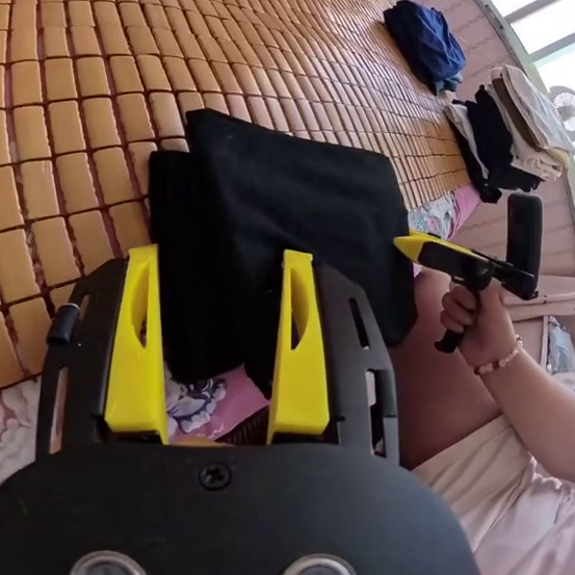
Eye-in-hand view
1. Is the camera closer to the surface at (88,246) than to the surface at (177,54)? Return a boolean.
True
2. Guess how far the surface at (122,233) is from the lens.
172mm.
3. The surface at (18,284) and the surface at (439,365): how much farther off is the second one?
332mm.
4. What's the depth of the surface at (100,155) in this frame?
163mm.
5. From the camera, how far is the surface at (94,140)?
159mm.
